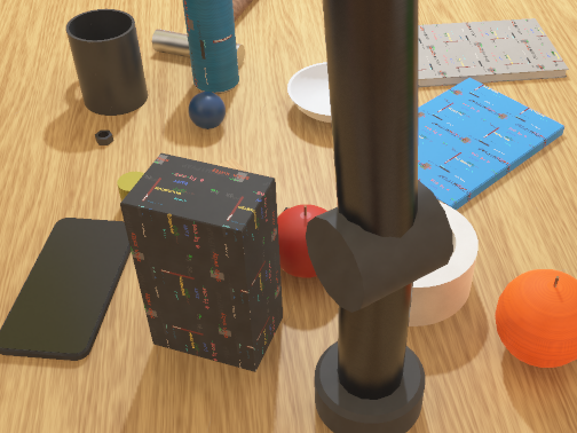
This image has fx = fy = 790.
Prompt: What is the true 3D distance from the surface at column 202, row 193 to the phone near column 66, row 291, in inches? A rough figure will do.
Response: around 8 inches

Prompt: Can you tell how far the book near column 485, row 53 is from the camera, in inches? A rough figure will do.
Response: around 38 inches

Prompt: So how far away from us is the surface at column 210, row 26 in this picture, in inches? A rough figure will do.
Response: around 34 inches

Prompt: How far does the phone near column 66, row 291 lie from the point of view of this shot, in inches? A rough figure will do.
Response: around 27 inches

